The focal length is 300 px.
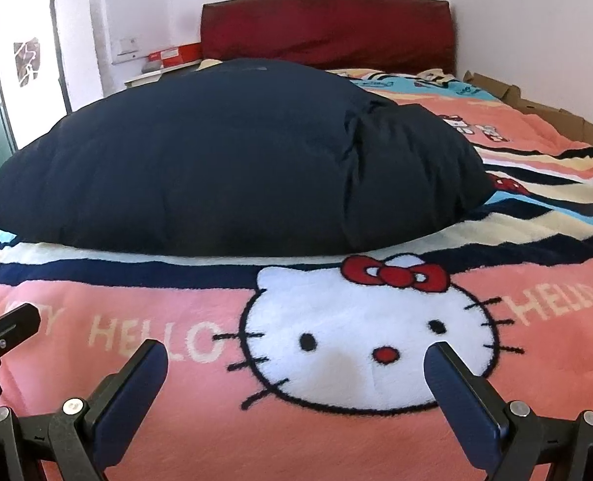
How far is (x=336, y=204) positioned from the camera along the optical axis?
0.21 meters

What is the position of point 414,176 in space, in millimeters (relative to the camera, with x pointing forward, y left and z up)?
(206, -85, 47)

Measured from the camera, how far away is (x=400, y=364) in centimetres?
14.4

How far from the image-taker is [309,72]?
289 millimetres

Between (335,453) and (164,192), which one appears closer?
(335,453)

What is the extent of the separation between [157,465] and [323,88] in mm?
310

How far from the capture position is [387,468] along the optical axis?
10.0cm

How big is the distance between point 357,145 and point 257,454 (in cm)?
21.1

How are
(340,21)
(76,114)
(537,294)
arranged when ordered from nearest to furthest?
1. (537,294)
2. (76,114)
3. (340,21)

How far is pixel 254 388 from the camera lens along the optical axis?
5.61 inches

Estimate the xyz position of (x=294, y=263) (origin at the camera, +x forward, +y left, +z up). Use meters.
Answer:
(0.236, 0.002, -0.018)

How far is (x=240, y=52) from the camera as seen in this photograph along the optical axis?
4.845 ft

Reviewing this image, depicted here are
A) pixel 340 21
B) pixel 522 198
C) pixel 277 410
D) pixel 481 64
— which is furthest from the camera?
pixel 340 21

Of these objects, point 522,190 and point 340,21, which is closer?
point 522,190

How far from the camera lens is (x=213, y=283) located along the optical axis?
8.46 inches

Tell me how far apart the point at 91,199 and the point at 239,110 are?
0.14 metres

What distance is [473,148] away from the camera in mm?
204

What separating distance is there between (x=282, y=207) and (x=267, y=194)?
0.047 ft

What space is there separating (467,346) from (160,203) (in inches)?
8.94

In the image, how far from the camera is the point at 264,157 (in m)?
0.21

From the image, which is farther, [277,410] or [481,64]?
[481,64]

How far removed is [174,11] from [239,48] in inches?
24.25

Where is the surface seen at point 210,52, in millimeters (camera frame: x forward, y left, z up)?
(1488, 502, 1111)
